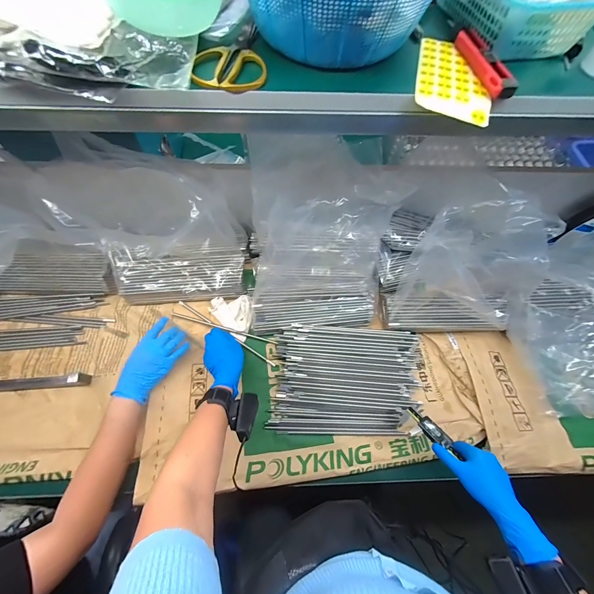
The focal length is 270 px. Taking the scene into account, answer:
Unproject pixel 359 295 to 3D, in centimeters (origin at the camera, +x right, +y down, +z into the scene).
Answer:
(15.0, -0.2, 64.2)

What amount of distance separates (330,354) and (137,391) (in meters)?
0.40

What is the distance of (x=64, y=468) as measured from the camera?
1.694 feet

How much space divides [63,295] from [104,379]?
24.8cm

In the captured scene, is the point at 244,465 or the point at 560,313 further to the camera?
the point at 560,313

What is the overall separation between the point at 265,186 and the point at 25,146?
1.945 ft

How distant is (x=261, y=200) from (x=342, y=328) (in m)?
0.33

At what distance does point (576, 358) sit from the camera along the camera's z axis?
57.4 centimetres

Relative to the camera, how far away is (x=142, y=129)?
14.70 inches

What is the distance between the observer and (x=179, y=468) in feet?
0.97

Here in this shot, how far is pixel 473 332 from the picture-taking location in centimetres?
65.5

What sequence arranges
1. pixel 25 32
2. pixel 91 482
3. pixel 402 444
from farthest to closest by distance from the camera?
pixel 402 444 > pixel 91 482 > pixel 25 32

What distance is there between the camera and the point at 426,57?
0.36 meters

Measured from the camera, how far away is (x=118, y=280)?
622mm

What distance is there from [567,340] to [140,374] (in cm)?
90.0

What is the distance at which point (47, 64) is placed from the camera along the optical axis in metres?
0.28

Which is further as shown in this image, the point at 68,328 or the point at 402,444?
the point at 68,328

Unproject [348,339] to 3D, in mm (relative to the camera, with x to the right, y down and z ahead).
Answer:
(118, 97, 614)

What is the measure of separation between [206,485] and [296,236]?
1.481 ft

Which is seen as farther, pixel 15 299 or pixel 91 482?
pixel 15 299

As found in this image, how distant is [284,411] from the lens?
1.913ft

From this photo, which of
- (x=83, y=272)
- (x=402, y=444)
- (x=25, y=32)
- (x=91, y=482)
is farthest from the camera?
(x=83, y=272)

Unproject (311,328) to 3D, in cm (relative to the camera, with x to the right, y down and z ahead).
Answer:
(3.3, 7.4, 62.2)
